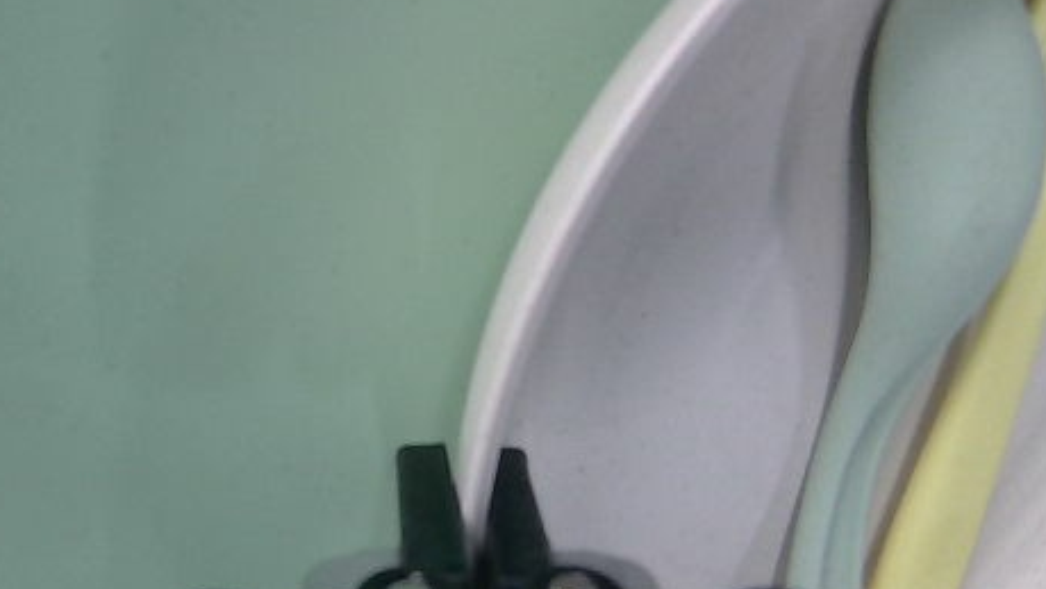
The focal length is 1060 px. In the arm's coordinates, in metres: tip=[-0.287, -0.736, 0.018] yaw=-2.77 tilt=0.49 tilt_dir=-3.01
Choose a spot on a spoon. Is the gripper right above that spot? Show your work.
Spoon: at (956, 78)
Going straight down, the gripper lands at: (417, 465)
Gap right in the image ≈ 0.084 m
Gap up in the image ≈ 0.058 m
Image right, in the arm's axes = (cos(yaw), sin(yaw)) = (cos(-2.77), sin(-2.77)) = (-0.932, -0.363)
Image up, in the arm's axes = (-sin(yaw), cos(yaw)) = (0.363, -0.932)
Move = gap right × image right + gap up × image up = 0.084 × (-0.932, -0.363) + 0.058 × (0.363, -0.932) = (-0.057, -0.085) m
New position = tip + move = (-0.287, -0.736) + (-0.057, -0.085) = (-0.344, -0.821) m
Length of the move = √((-0.057)² + (-0.085)²) = 0.102 m
Lined up (within 0.02 m)? 0.102 ≥ 0.02, so no
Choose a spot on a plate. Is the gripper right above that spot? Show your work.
Plate: at (674, 312)
Going straight down, the gripper lands at: (417, 465)
Gap right in the image ≈ 0.041 m
Gap up in the image ≈ 0.023 m
Image right, in the arm's axes = (cos(yaw), sin(yaw)) = (cos(-2.77), sin(-2.77)) = (-0.932, -0.363)
Image up, in the arm's axes = (-sin(yaw), cos(yaw)) = (0.363, -0.932)
Move = gap right × image right + gap up × image up = 0.041 × (-0.932, -0.363) + 0.023 × (0.363, -0.932) = (-0.030, -0.036) m
New position = tip + move = (-0.287, -0.736) + (-0.030, -0.036) = (-0.317, -0.772) m
Length of the move = √((-0.030)² + (-0.036)²) = 0.047 m
Lined up (within 0.02 m)? 0.047 ≥ 0.02, so no
